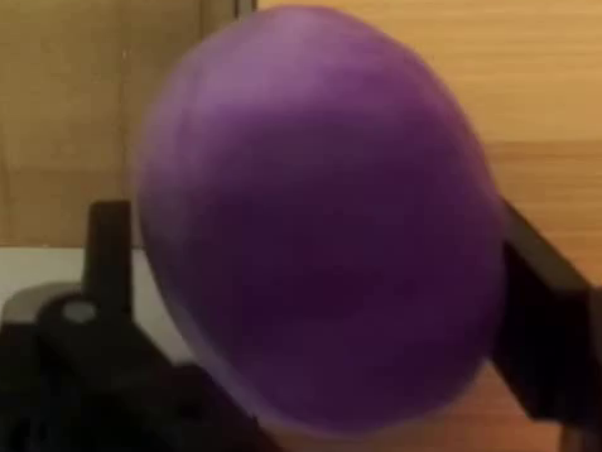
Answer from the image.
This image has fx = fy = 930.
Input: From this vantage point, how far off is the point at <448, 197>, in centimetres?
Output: 14.5
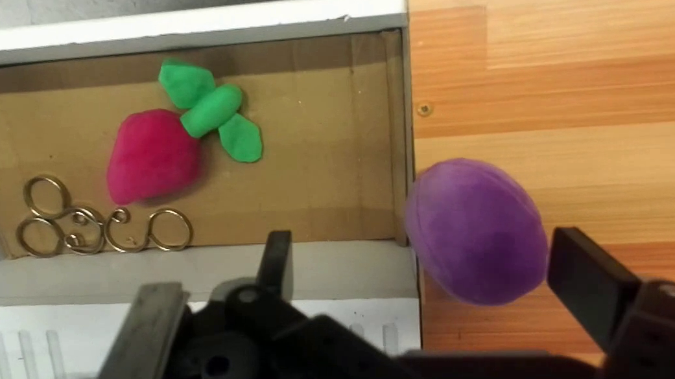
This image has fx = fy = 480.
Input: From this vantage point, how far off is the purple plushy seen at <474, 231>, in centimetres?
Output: 21.2
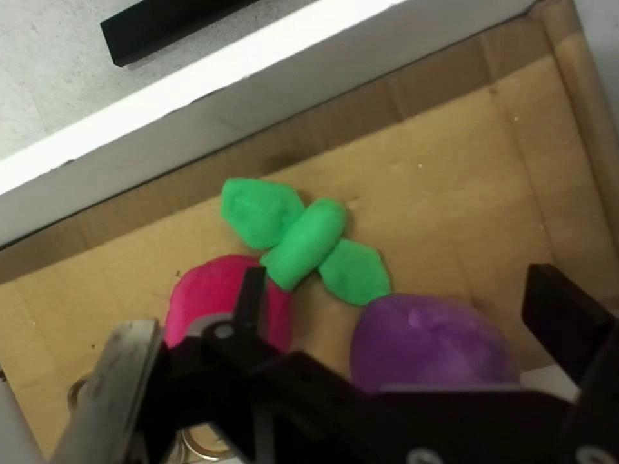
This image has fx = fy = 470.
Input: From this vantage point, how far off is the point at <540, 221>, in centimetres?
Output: 20.3
